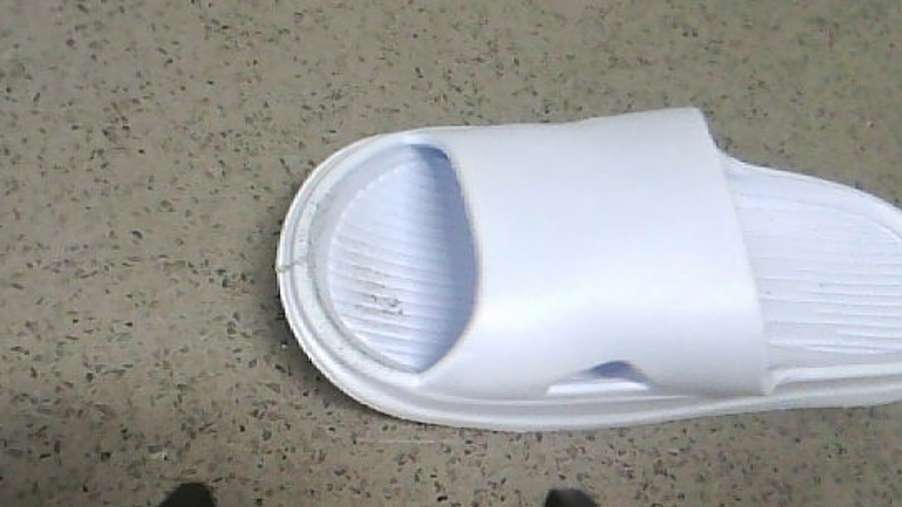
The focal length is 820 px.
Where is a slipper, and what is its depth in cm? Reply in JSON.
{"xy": [601, 270], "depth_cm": 21.9}
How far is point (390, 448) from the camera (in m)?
0.237
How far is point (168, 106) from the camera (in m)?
0.259
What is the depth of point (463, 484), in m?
0.239
